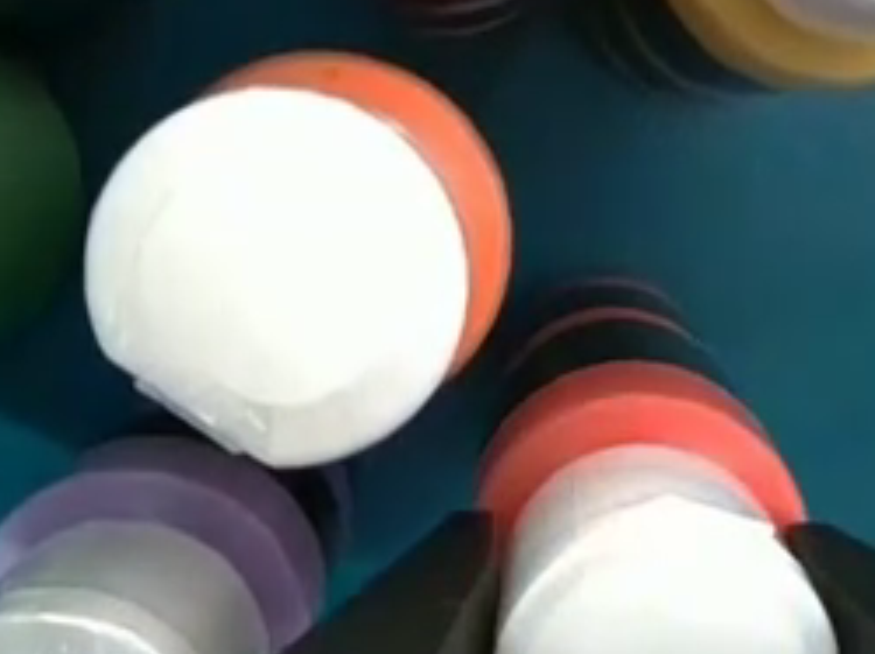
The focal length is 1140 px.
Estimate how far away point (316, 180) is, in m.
0.077
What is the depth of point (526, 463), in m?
0.112
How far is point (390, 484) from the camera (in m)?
0.188
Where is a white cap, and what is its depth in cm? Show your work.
Pixel: (274, 246)
Opposite edges: (121, 161), (441, 375)
Span in pixels = √((441 − 121)² + (375 − 161)²) = 385 px
True span ≈ 2.6 cm
Distance = focal length × true span ÷ span in pixels = 1140 × 2.6 ÷ 385 = 7.7 cm
